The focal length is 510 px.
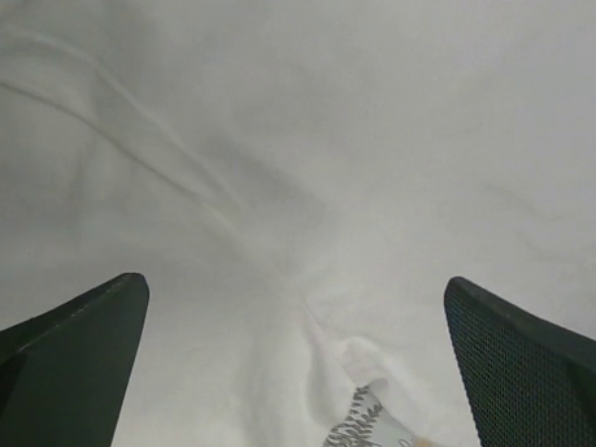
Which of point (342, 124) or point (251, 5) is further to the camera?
point (342, 124)

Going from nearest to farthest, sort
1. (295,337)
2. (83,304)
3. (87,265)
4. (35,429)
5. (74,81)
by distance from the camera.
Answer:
1. (35,429)
2. (83,304)
3. (74,81)
4. (87,265)
5. (295,337)

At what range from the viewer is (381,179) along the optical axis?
0.686 feet

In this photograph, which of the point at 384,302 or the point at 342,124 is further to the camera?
the point at 384,302

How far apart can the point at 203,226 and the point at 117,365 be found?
0.072 metres

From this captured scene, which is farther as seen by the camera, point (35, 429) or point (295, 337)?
point (295, 337)

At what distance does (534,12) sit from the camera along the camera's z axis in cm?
20.5

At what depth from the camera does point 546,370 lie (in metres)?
0.089

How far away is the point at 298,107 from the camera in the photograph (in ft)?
0.610

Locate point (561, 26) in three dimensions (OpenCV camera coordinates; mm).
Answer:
(110, -82, 212)

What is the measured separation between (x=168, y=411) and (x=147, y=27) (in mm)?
152

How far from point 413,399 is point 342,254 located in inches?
4.02

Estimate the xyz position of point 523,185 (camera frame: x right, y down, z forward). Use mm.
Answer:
(105, -18, 237)

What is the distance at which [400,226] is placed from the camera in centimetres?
22.1

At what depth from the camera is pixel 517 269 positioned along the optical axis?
0.256 metres

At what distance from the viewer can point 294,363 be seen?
0.229 meters

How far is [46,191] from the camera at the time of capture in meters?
0.167

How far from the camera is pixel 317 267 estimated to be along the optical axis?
0.214 metres

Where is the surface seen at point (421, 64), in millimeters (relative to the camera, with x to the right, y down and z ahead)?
(48, -61, 196)

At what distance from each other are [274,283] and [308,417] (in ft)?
0.256

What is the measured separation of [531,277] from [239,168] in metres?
0.167

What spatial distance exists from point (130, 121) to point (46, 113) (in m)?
0.025

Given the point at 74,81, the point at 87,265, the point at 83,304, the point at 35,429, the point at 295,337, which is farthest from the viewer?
the point at 295,337
